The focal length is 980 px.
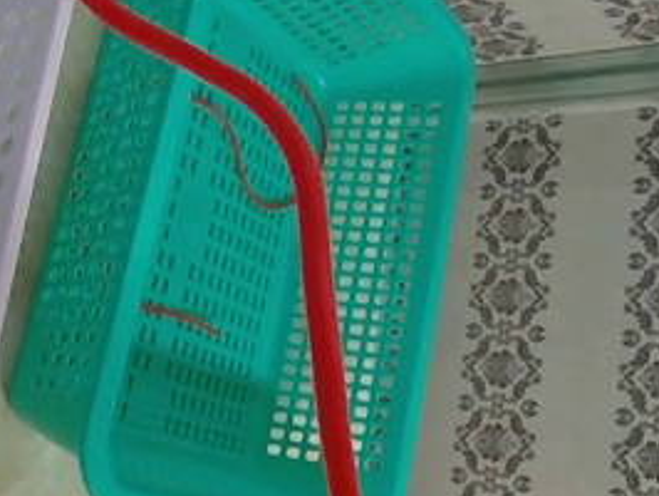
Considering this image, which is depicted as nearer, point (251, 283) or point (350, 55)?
point (251, 283)

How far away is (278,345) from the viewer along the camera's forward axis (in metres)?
0.651

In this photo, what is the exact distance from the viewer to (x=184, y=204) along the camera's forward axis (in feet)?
1.925

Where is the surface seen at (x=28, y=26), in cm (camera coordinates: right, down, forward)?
(-12.8, -9.4, 42.2)

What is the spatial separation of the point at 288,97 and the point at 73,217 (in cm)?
22.6

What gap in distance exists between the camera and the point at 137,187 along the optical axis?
446mm

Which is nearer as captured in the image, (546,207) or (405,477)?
(405,477)

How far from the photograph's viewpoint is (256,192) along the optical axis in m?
0.633

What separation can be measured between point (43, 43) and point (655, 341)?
19.74 inches

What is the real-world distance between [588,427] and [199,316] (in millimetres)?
325

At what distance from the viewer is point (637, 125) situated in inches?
30.29

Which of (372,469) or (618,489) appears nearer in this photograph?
(372,469)

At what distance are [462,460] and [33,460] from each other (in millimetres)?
394

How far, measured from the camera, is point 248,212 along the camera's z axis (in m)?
0.635

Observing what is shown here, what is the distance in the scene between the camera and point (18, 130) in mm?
406

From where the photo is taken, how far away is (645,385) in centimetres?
71.8

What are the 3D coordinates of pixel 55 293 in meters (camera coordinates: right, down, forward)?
(-0.132, 0.022, 0.475)

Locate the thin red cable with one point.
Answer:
(224, 73)
